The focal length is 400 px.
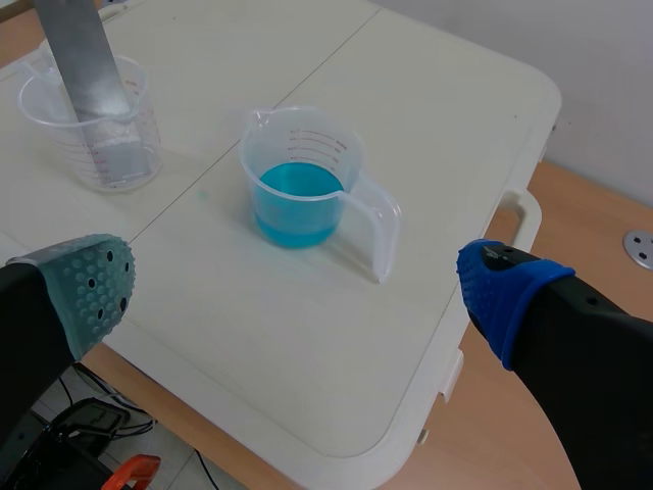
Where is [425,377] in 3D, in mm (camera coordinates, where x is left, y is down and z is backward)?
(-72, 104, -309)

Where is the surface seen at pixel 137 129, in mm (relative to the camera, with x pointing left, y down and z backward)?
(163, -95, -331)

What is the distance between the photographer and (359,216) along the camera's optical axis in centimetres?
37.9

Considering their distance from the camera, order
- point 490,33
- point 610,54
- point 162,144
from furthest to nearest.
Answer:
1. point 490,33
2. point 610,54
3. point 162,144

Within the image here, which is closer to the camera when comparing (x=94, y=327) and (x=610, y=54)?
(x=94, y=327)

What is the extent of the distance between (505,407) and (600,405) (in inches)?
20.90

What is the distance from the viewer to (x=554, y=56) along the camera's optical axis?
63.6 centimetres

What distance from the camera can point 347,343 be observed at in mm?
316

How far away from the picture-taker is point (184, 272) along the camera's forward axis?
13.10 inches

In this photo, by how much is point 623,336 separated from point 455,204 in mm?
348

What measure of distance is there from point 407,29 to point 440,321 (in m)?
0.415

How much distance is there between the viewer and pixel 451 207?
0.397 m

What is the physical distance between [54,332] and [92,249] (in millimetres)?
20

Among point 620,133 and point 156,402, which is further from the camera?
point 620,133

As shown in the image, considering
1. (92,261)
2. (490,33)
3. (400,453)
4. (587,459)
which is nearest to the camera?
(587,459)

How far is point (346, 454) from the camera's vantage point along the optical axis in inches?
10.83

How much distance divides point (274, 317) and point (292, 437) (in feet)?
0.292

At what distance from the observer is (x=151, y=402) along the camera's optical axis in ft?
0.954

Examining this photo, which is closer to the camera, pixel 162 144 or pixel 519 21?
pixel 162 144

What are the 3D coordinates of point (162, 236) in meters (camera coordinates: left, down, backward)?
(0.149, -0.006, -0.348)

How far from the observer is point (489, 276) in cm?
9.7

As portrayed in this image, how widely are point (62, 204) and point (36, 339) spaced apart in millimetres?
331

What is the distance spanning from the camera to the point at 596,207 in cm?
76.5
